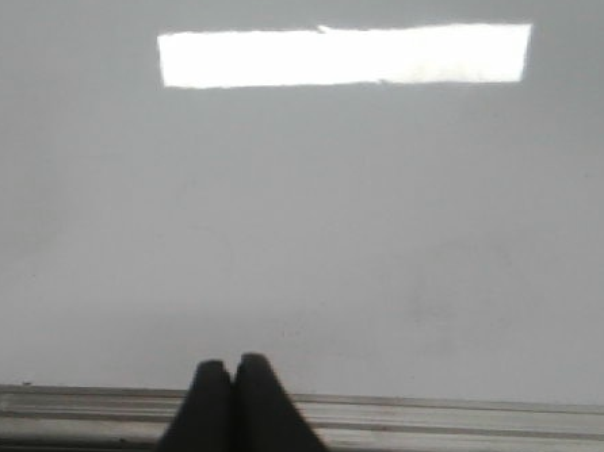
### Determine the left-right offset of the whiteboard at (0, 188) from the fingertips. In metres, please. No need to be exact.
I'd say 0.09 m to the left.

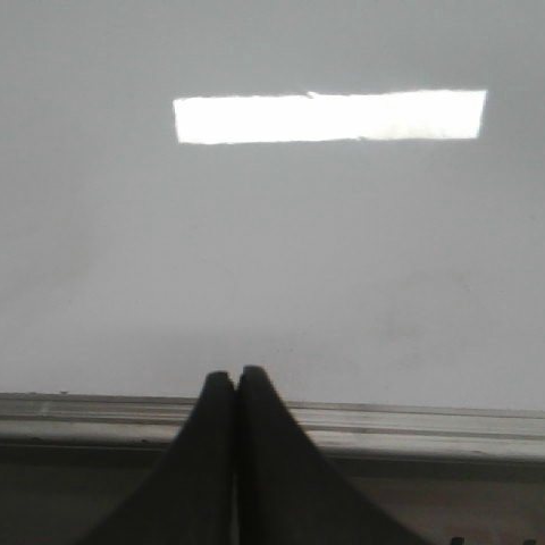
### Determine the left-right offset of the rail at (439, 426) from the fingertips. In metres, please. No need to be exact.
I'd say 0.08 m to the right.

